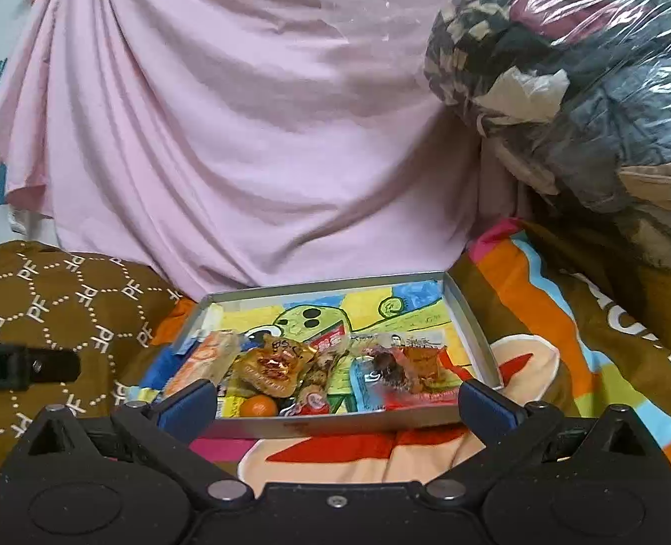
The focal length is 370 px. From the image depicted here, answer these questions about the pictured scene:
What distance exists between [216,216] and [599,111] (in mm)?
530

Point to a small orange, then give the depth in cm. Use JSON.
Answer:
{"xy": [257, 405], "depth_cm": 31.1}

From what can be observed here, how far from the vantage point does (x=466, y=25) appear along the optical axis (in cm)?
32.6

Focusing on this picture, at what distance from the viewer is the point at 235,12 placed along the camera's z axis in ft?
1.740

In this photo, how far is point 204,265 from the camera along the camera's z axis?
548 millimetres

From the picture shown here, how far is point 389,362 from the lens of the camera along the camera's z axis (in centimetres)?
33.2

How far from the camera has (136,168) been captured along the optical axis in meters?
0.527

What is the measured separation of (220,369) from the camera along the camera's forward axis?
35.8 centimetres

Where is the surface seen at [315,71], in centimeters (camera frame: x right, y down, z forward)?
(-3.3, -32.3, 53.7)

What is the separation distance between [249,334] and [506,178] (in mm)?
464

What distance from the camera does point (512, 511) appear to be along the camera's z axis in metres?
0.045

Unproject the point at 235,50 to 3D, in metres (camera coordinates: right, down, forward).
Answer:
(-0.163, -0.365, 0.519)

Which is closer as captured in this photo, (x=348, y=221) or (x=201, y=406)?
(x=201, y=406)

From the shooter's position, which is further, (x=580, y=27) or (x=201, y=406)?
(x=580, y=27)

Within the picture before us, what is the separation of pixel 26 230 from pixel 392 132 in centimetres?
72.9

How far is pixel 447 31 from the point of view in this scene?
351 mm

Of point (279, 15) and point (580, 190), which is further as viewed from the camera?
point (279, 15)

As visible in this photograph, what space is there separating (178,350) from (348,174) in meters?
0.348
